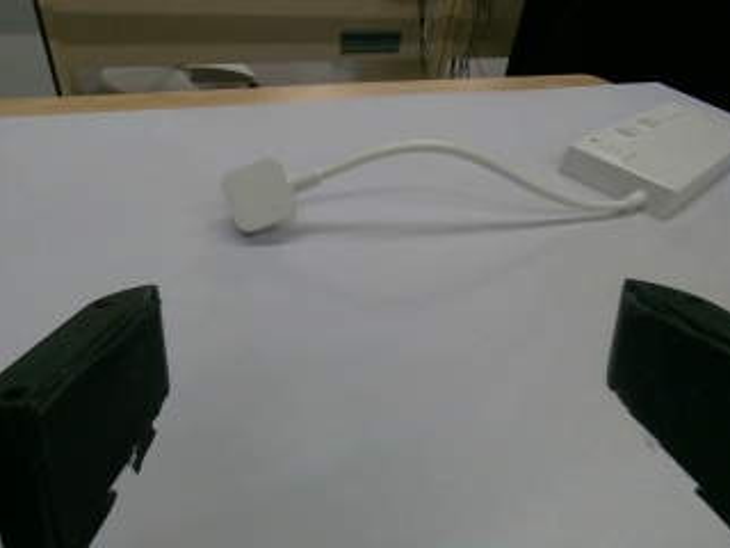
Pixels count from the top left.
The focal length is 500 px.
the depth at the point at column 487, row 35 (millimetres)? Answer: around 1617 mm
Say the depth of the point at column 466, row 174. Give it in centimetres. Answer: around 38.8 cm
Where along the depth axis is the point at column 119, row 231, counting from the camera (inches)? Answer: around 10.9 in
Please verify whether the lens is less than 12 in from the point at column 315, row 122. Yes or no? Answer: no
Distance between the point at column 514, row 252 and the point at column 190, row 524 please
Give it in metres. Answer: around 0.234 m
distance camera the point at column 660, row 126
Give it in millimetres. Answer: around 454 mm
